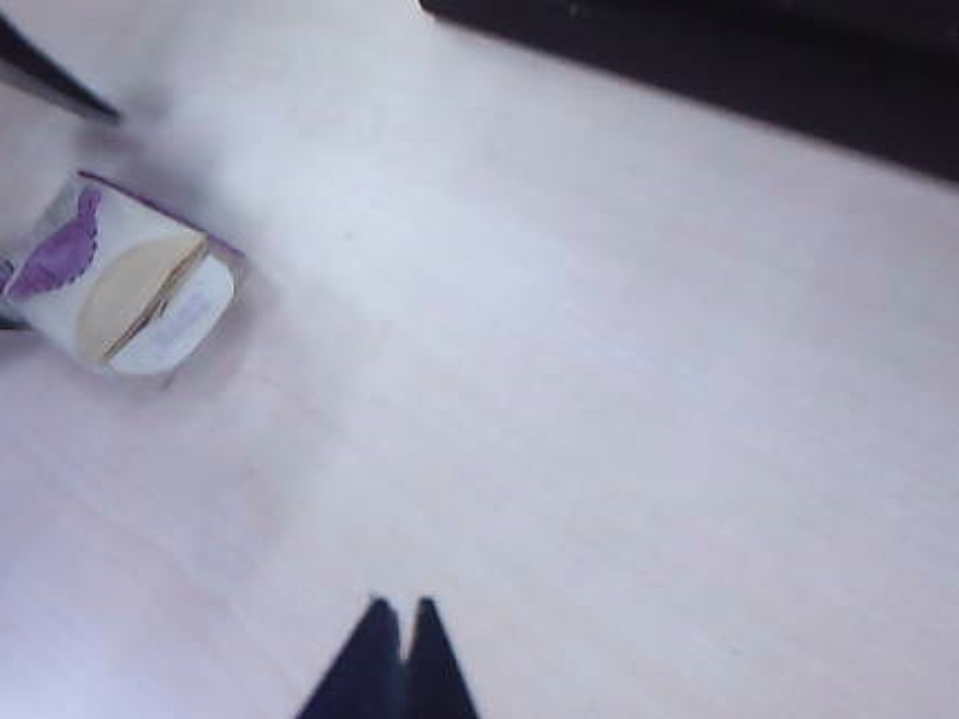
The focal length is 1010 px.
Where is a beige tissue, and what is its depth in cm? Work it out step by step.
Position in the image: (152, 294)
Edge pixels: (67, 353), (164, 211)
Size in pixels = √((164 - 67)² + (353 - 211)²) = 172 px
Physical size ≈ 5.3 cm
Depth = focal length × physical size / size in pixels = 1010 × 5.3 / 172 = 31.1 cm
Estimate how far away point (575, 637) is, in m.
0.251
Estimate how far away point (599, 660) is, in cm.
24.7
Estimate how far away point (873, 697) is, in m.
0.222
